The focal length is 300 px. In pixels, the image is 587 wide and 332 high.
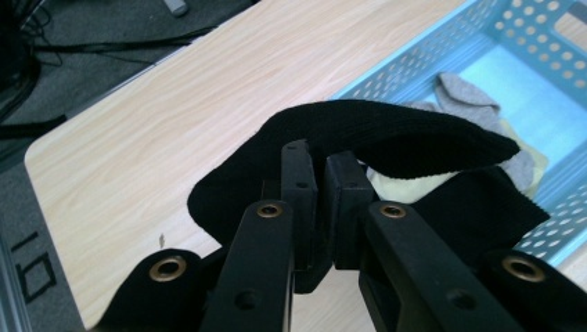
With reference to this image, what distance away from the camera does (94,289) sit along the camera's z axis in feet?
1.070

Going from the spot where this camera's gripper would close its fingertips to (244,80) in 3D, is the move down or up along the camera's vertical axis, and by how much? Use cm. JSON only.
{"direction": "up", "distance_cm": 11.3}

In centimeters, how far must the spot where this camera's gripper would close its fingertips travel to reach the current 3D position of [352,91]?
19.3

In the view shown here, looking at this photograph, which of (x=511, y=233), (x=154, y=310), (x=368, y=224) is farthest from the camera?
(x=511, y=233)

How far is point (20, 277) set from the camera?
3.328ft

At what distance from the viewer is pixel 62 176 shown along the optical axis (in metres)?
0.374

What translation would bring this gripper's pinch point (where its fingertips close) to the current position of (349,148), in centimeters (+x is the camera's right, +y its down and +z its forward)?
(1.1, -0.9, 0.2)

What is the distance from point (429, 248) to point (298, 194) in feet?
0.117

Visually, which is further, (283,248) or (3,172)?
(3,172)

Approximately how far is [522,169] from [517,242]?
0.076 m

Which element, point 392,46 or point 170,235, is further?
point 392,46

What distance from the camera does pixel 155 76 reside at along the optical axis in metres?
0.408

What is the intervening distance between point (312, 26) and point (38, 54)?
1.436 m

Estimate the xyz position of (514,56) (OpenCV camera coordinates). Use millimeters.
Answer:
(265, -133, 358)

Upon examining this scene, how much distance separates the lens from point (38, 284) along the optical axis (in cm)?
100.1

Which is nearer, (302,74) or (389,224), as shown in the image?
(389,224)

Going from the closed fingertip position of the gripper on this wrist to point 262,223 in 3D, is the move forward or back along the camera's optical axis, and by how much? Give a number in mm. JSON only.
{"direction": "back", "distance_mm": 40}

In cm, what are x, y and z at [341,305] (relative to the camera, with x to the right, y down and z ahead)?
(4.7, 13.8, 29.7)

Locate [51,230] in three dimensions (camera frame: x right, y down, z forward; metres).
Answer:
(-0.288, 0.076, 0.355)

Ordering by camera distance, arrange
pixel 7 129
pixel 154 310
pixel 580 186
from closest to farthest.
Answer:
pixel 154 310 < pixel 580 186 < pixel 7 129

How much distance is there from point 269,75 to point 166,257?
1.162 ft

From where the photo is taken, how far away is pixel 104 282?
327 millimetres

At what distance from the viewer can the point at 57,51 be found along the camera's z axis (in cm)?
125.8

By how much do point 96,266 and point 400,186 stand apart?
348 mm

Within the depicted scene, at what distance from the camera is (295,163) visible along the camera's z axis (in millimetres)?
98

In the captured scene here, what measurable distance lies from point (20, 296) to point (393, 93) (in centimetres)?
130.7

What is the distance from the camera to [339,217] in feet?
0.282
